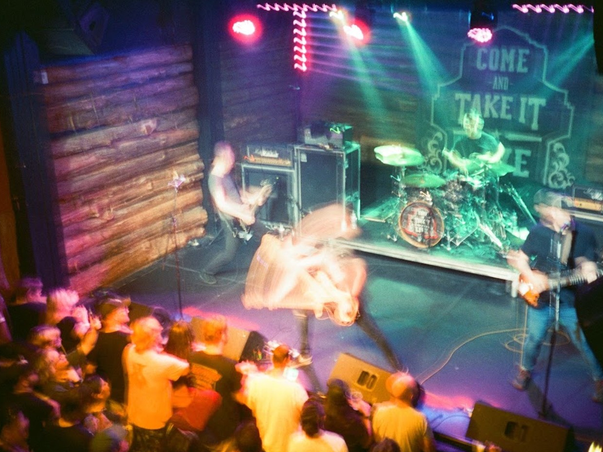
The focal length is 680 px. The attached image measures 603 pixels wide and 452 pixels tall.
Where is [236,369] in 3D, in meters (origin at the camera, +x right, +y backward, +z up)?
(-0.48, -5.02, -1.06)

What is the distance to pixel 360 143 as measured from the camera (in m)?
11.4

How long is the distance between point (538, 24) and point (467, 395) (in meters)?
5.51

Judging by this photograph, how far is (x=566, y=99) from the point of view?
30.4ft

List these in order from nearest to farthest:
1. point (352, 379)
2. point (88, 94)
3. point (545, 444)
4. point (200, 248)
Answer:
point (545, 444)
point (352, 379)
point (88, 94)
point (200, 248)

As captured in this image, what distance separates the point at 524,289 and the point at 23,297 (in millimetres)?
4431

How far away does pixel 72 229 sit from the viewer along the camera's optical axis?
8.08 metres

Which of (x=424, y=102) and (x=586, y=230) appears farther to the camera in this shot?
(x=424, y=102)

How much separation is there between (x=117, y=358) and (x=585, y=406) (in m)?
3.99

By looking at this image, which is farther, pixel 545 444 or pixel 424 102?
pixel 424 102

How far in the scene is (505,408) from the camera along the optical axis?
19.5ft

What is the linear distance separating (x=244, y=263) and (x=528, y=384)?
4.09 metres

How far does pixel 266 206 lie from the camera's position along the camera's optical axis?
986cm

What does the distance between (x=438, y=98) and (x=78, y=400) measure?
24.9 feet

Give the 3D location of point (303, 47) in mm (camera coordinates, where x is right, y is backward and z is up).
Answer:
(28, -11143, 2902)

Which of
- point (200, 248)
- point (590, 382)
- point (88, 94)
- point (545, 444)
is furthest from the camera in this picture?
point (200, 248)

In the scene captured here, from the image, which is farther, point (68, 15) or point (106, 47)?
point (106, 47)

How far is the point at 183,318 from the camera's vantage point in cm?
751

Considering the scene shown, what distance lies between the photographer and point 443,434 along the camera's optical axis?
5045 millimetres

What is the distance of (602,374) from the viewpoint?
6.02 m

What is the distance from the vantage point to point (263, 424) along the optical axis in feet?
15.0

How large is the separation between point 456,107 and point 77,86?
544 cm

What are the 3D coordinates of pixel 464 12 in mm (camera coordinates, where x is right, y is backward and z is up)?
(2296, -9788, 3006)
